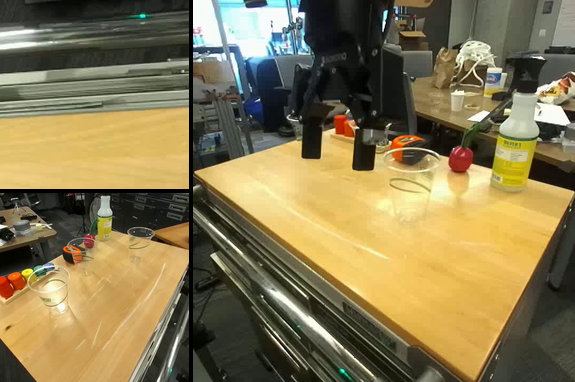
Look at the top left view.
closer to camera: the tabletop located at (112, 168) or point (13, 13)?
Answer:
the tabletop located at (112, 168)
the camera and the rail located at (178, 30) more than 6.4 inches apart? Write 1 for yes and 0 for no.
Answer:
1
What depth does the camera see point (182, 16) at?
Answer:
13.5 inches
